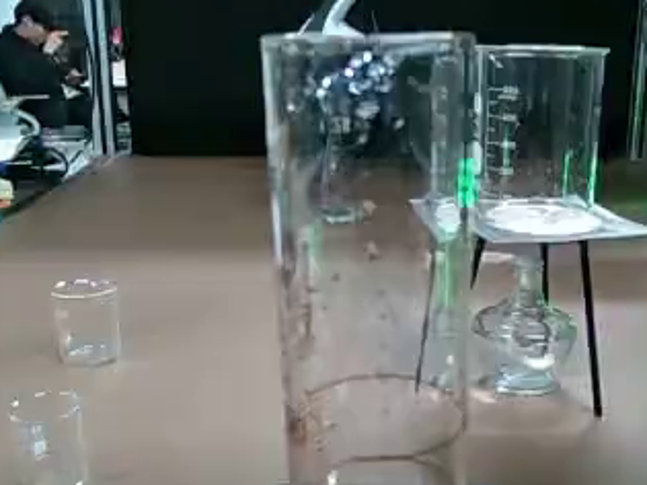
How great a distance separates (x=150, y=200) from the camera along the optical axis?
1274mm

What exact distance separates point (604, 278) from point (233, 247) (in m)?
0.44

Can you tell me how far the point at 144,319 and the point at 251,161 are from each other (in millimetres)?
931

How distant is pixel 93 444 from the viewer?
520 millimetres

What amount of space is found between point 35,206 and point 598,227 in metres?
0.94

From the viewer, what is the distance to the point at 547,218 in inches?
21.11

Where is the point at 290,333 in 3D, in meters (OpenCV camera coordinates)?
(-0.005, 0.015, 0.128)

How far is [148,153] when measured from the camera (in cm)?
171.4

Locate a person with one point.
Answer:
[27,52]

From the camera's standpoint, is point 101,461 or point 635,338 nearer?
point 101,461

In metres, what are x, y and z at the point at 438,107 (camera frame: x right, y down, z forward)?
(0.017, -0.019, 0.114)

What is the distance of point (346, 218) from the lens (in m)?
0.12

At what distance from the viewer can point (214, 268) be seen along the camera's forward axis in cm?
90.9

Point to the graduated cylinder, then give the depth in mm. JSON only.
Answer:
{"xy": [370, 340], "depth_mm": 124}

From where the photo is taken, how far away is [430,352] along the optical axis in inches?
4.88

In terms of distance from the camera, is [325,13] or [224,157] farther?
[224,157]

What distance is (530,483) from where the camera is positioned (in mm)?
452

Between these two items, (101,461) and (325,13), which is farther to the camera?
(325,13)
